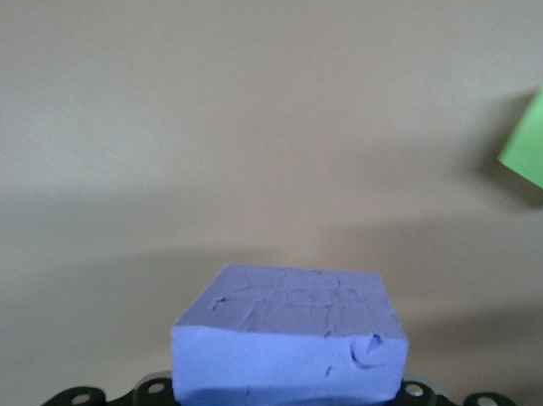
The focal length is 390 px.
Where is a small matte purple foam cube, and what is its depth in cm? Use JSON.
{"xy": [272, 337], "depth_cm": 10.0}
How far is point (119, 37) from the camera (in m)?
0.247
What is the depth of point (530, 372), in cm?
30.5
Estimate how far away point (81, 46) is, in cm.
24.6
